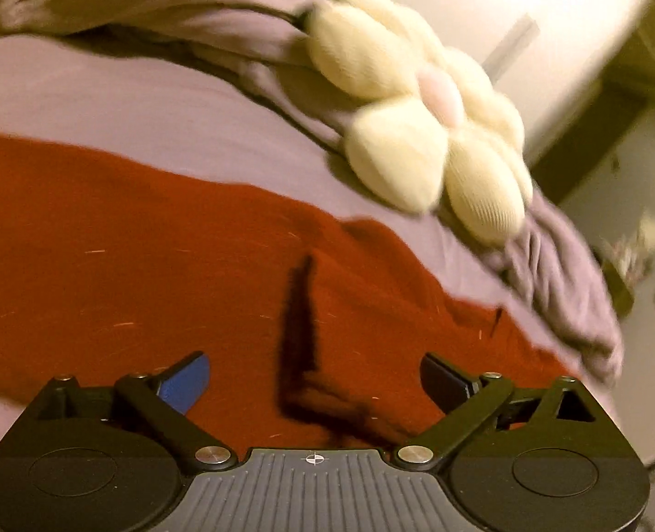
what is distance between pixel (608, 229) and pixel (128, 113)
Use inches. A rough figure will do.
111 inches
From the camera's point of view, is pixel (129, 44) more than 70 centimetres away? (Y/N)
N
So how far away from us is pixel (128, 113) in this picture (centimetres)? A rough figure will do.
27 centimetres
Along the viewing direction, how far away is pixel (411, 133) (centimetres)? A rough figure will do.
43 centimetres
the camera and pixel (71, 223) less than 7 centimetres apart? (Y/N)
N
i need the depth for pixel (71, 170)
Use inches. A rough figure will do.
7 inches
